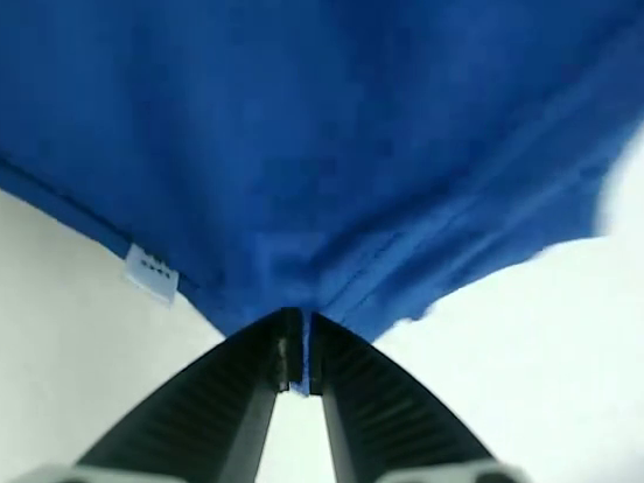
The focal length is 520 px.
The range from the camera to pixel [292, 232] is 15.7 cm.
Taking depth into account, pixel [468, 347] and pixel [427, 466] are 10.3 cm apart.
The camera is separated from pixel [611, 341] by 17.6 cm.
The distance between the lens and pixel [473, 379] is 18.5 cm.
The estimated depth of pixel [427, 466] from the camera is 8.2 cm.
